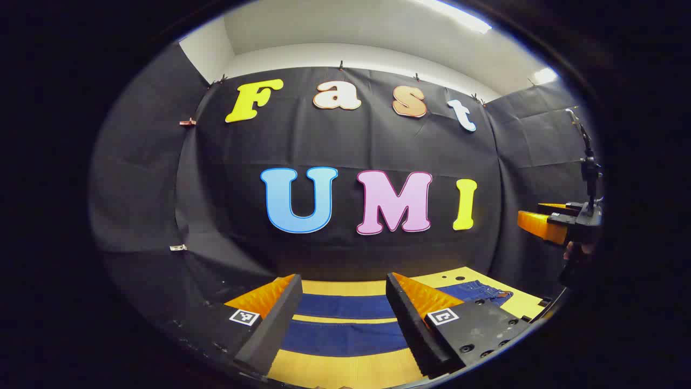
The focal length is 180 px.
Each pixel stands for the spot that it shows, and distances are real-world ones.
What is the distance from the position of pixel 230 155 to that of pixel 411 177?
91.3 centimetres

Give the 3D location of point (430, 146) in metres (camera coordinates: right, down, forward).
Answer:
(0.455, -0.311, 0.805)

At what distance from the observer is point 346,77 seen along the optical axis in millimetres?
808

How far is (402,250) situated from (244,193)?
839 mm

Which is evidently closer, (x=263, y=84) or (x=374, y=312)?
(x=374, y=312)

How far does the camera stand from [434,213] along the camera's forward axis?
79.8 cm

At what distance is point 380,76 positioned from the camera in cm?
83.1

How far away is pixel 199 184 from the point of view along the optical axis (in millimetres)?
692

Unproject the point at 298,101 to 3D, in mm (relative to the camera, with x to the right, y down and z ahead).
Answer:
(-244, -566, 750)

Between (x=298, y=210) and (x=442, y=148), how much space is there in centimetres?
84.0

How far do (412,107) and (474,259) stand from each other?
44.54 inches

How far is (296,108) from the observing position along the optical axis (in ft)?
2.447

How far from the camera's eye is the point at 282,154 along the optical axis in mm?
732

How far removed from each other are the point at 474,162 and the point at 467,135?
8.03 inches

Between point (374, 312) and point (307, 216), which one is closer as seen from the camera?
point (374, 312)

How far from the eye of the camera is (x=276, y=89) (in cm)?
74.1

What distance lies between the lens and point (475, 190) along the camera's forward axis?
0.810 metres

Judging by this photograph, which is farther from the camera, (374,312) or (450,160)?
(450,160)

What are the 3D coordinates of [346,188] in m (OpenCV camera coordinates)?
(0.005, -0.047, 0.777)

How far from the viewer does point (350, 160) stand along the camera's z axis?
777 mm

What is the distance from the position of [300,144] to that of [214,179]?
513mm
